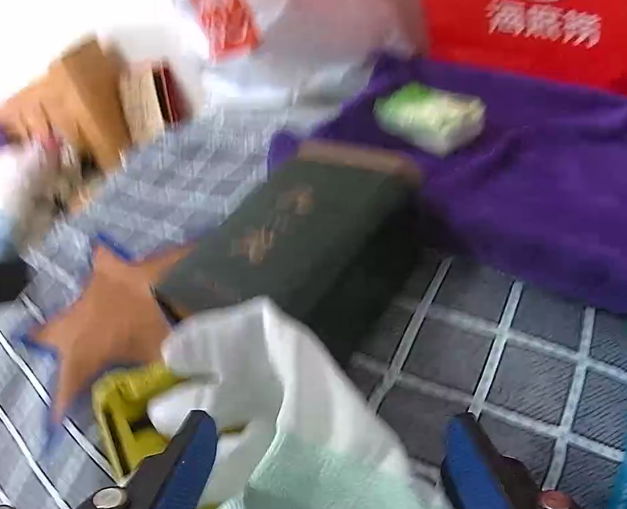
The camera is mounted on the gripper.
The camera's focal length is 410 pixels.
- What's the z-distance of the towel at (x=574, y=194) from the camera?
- 22.3 centimeters
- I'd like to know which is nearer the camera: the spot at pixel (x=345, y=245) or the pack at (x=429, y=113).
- the spot at pixel (x=345, y=245)
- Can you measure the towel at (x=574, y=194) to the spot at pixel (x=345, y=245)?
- 17.0 centimeters
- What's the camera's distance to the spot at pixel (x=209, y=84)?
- 46.8 centimeters
